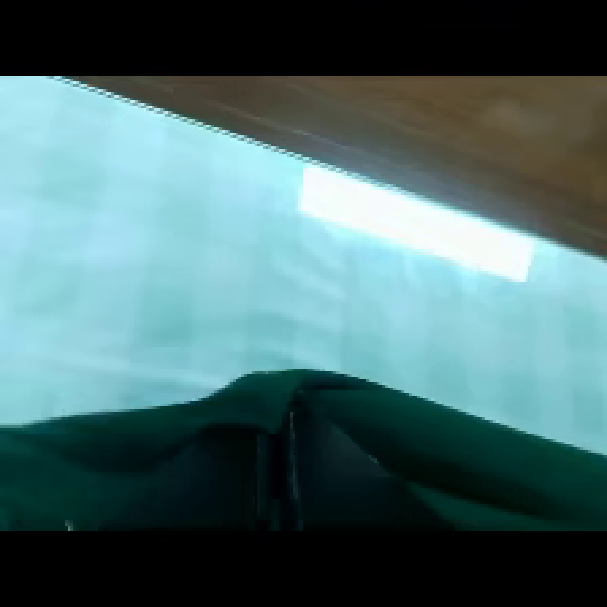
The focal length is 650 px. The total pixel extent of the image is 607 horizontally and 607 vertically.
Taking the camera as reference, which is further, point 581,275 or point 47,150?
point 581,275

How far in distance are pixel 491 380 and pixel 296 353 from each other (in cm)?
17.9

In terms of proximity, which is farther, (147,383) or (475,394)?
(475,394)

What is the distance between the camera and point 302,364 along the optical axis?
469 mm

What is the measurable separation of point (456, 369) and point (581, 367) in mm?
140

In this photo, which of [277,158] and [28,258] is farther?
[277,158]

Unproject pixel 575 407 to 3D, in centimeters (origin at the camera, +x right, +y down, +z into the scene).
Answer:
(25.5, 8.2, 56.7)

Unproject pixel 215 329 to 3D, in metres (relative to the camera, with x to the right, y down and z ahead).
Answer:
(-0.046, 0.011, 0.449)

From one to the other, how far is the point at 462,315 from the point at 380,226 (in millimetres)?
102

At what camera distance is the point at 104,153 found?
45.8 centimetres

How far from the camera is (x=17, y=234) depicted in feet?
1.365

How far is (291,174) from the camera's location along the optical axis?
518 millimetres

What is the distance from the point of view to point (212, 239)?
47.2 centimetres

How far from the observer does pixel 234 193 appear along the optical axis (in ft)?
1.611

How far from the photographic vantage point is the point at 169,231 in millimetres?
459

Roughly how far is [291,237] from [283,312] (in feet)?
0.206

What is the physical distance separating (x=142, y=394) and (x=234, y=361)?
0.222ft

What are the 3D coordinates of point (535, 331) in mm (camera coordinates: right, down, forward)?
(223, 16, 576)

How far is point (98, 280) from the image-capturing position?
42.7 centimetres

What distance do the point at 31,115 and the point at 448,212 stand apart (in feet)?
1.138

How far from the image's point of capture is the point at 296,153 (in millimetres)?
528
